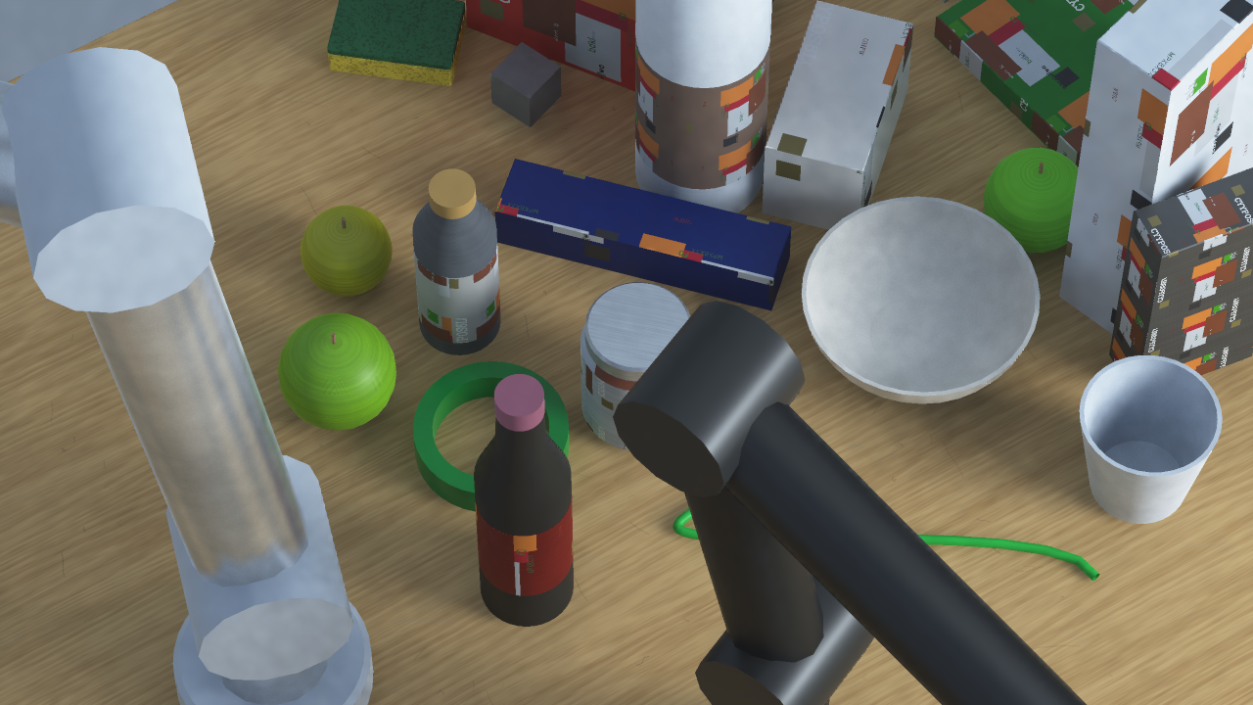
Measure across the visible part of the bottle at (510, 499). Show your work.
Real size ≈ 5.9 cm
Opposite edges: (474, 501), (570, 498)
Size in pixels = √((570 − 474)² + (501 − 498)²) = 96 px
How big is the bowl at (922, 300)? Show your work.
Real size ≈ 15.5 cm
Opposite edges: (802, 300), (1039, 300)
Size in pixels = 1039 − 802 = 237 px
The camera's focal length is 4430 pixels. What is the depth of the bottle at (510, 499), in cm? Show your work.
Distance from the camera = focal length × real size / size in pixels = 4430 × 5.9 / 96 = 272.3 cm
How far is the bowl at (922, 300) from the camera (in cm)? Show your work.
Distance from the camera = focal length × real size / size in pixels = 4430 × 15.5 / 237 = 289.7 cm
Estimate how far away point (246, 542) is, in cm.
258.3
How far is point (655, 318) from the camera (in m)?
2.83
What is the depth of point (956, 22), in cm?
304.9
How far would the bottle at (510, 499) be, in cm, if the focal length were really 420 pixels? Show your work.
Distance from the camera = focal length × real size / size in pixels = 420 × 5.9 / 96 = 25.8 cm
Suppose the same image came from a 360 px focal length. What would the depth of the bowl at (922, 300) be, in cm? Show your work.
Distance from the camera = focal length × real size / size in pixels = 360 × 15.5 / 237 = 23.5 cm
